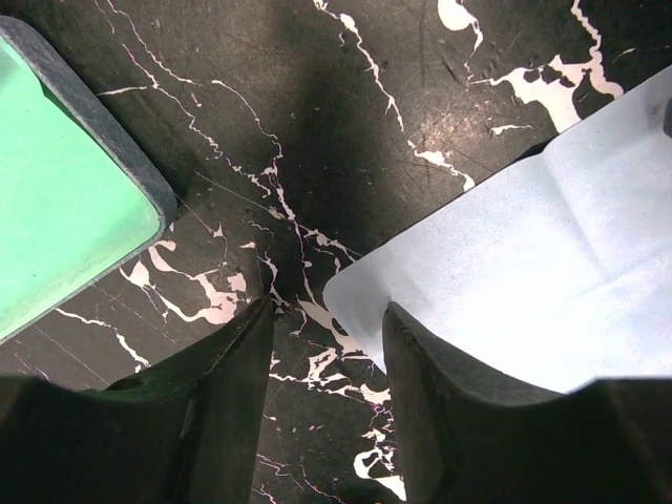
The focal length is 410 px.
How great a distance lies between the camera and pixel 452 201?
132 mm

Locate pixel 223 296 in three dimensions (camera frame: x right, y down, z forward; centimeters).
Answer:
(-3.8, 1.5, 14.8)

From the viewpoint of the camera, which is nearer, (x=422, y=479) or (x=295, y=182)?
(x=422, y=479)

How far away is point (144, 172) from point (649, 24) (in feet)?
0.468

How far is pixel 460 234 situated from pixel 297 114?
0.065 m

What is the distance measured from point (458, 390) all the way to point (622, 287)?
0.116 meters

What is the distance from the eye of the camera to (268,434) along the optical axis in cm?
18.3

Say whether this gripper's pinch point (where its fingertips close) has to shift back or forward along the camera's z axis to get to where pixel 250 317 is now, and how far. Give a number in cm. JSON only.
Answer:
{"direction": "back", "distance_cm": 3.0}

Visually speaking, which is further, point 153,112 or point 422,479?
point 153,112

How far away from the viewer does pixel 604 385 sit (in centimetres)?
3.3

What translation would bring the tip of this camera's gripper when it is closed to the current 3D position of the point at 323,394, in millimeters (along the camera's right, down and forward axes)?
(0, 39, 22)

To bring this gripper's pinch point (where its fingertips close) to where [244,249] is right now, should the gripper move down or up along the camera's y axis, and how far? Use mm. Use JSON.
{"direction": "up", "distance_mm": 21}

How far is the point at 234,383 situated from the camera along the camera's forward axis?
0.090 metres

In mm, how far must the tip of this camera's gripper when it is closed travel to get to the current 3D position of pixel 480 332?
61

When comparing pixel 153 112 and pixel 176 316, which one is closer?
pixel 153 112

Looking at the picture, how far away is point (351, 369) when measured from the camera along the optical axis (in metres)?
0.165

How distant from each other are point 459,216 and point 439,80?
1.69 inches

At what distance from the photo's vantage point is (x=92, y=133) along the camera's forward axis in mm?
104

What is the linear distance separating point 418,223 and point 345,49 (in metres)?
0.057

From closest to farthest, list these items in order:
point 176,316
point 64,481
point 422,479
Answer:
point 64,481 → point 422,479 → point 176,316

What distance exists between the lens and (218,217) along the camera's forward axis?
0.134m

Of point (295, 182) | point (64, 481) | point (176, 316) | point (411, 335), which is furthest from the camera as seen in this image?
point (176, 316)

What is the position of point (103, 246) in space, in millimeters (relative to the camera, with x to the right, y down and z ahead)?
(-71, -3, 128)

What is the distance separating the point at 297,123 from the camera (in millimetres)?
120

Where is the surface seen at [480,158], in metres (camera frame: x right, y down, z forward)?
(0.046, -0.029, 0.125)

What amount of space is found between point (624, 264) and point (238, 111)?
0.139 meters

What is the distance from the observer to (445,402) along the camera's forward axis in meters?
0.064
